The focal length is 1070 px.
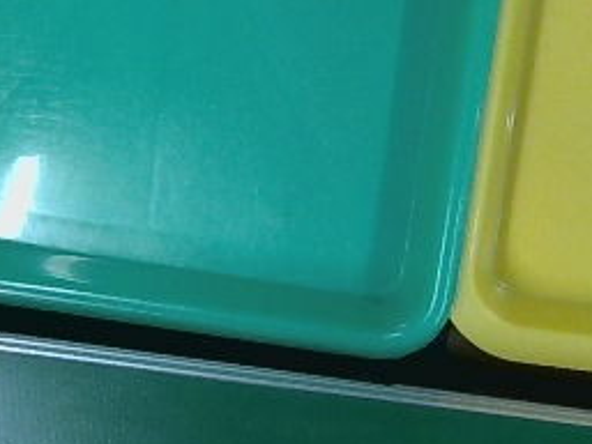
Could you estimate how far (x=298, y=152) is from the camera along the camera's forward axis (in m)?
0.435

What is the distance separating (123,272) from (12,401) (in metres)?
0.073

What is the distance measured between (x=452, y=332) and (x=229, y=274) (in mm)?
94

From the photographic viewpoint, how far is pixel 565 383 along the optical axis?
425mm

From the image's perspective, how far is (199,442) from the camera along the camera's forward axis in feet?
1.256

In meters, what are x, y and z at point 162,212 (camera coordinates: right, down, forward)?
(-0.054, -0.003, 0.442)

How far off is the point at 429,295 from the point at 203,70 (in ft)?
0.417

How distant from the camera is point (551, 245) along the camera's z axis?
0.434 meters

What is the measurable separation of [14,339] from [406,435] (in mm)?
144

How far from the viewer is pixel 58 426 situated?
38.6 centimetres

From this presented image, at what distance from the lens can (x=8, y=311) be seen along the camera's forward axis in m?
0.435

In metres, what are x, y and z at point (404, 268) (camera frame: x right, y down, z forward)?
(0.044, 0.019, 0.432)

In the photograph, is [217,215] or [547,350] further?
[217,215]

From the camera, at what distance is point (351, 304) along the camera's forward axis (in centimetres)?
42.9

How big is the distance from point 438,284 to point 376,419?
0.062m

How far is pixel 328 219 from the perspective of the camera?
0.436 metres

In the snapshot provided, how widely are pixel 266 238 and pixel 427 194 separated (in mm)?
68

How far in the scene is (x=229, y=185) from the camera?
0.438m

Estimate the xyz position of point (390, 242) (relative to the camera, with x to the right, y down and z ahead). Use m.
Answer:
(0.038, 0.008, 0.434)
